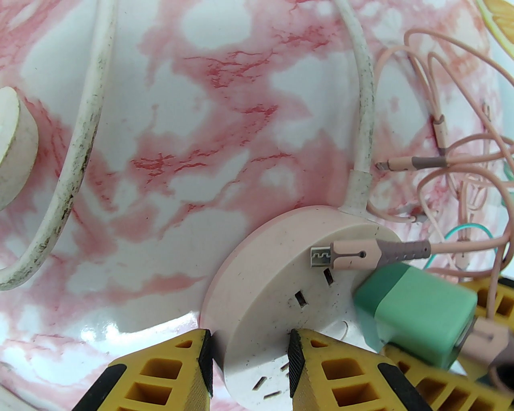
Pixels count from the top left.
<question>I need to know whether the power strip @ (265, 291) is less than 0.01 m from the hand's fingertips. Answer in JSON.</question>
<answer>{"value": false}</answer>
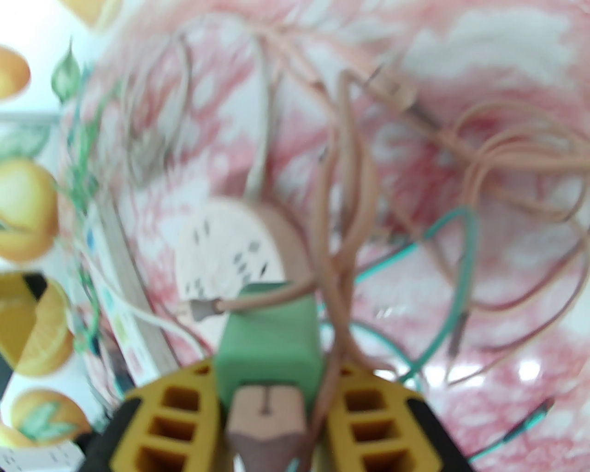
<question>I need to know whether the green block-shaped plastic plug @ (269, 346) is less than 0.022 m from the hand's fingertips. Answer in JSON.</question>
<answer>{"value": false}</answer>
